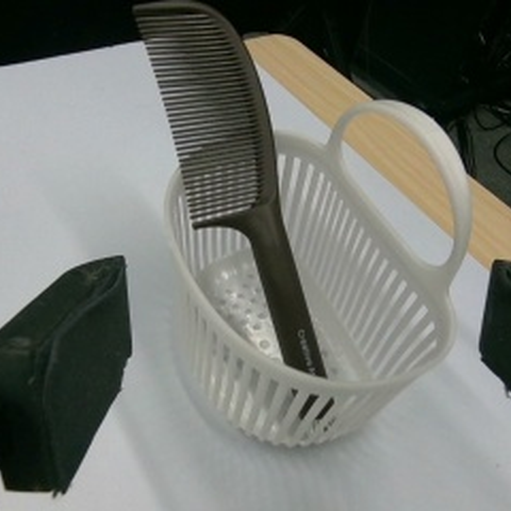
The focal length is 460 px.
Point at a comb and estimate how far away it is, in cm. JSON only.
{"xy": [226, 137], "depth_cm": 21.1}
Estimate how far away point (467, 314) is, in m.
0.294
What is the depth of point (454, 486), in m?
0.227
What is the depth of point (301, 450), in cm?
23.1
